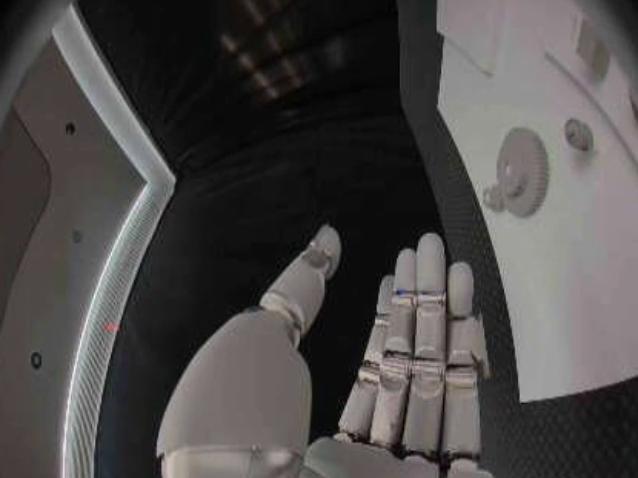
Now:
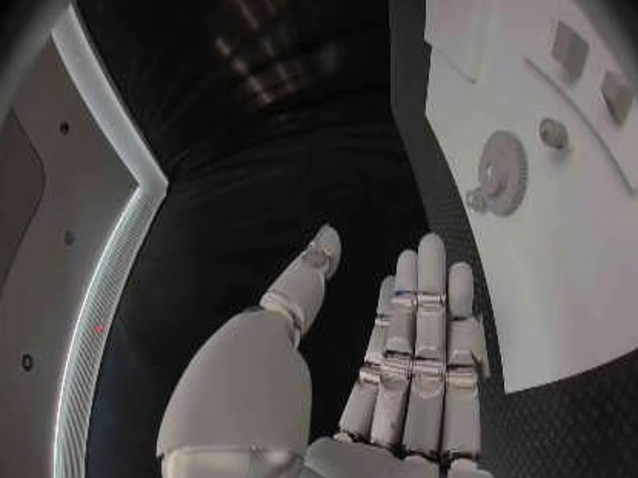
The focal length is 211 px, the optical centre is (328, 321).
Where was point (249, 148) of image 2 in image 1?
[257, 144]
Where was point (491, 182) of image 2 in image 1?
[510, 180]
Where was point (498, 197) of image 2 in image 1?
[518, 197]
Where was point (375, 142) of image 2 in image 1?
[385, 136]
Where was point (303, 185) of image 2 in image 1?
[311, 180]
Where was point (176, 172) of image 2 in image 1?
[183, 170]
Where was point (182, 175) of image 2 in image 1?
[189, 173]
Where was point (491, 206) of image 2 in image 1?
[509, 206]
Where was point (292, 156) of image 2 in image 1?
[300, 151]
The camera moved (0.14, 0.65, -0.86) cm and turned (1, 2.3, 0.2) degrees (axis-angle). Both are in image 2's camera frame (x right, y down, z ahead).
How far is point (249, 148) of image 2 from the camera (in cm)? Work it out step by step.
Same point in image 1: (257, 144)
Lens distortion: too large to triangulate
Depth: about 104.1 cm
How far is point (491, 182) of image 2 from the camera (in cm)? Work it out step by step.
Same point in image 1: (510, 180)
Lens distortion: too large to triangulate
Depth: about 13.0 cm
